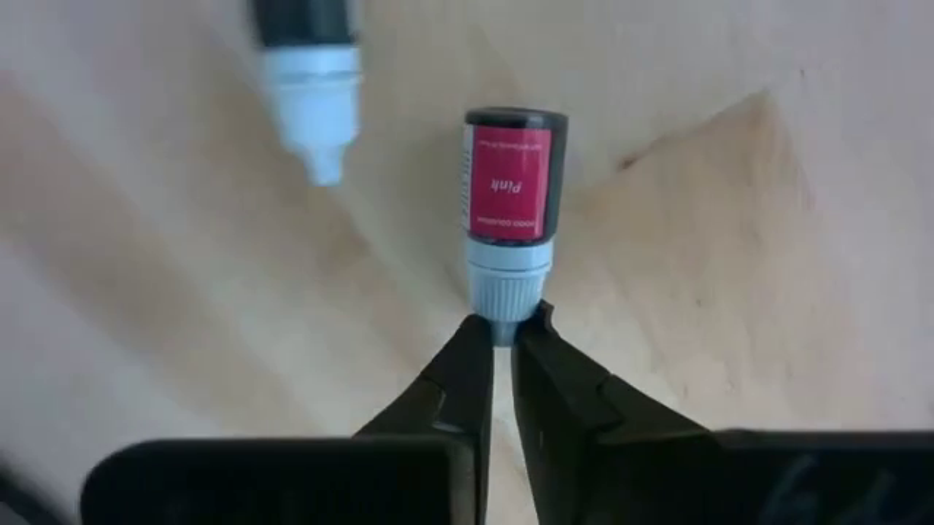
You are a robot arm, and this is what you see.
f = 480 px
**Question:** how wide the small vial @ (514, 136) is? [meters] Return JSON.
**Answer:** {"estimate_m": 0.017}

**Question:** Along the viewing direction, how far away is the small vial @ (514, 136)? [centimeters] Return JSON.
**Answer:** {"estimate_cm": 7.9}

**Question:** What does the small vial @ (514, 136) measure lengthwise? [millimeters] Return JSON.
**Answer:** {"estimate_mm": 46}

